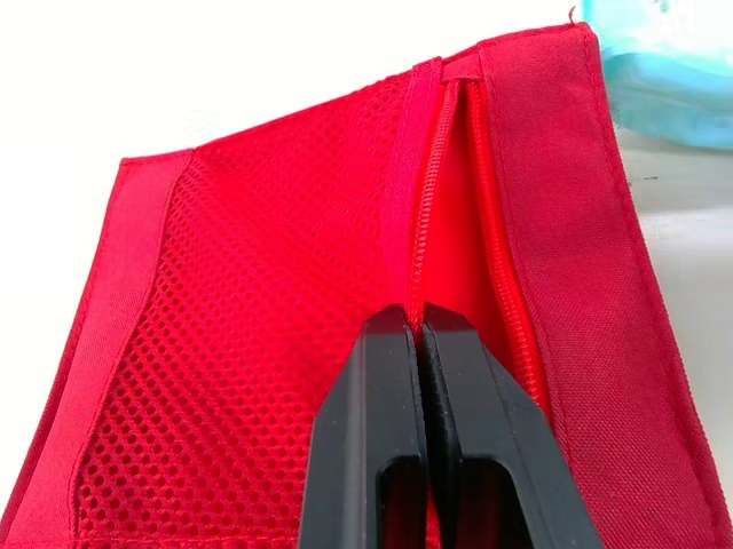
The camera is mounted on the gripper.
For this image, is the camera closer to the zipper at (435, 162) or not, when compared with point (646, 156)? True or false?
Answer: true
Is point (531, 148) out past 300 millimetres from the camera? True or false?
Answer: false
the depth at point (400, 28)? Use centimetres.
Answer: 22.9 centimetres
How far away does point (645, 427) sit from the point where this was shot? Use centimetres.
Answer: 9.3 centimetres
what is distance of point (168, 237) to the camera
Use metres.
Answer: 0.158 metres
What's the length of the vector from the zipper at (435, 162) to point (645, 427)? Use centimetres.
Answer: 7.5 centimetres
